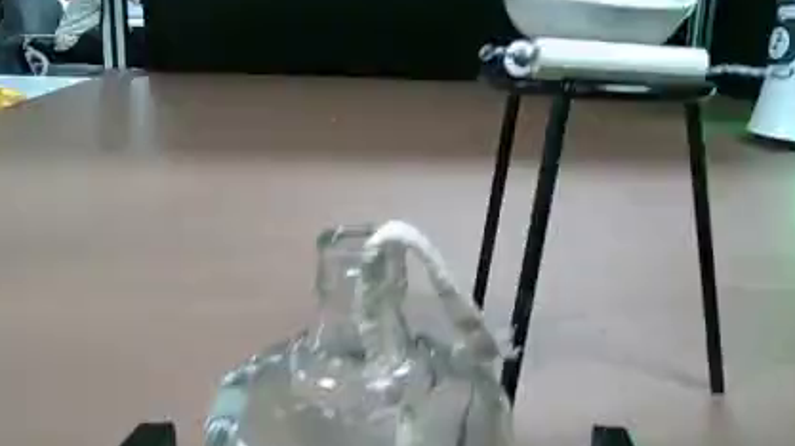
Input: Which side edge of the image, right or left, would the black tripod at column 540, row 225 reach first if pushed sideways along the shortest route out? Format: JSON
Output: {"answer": "right"}
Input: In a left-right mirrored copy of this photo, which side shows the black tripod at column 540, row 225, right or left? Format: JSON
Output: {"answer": "left"}
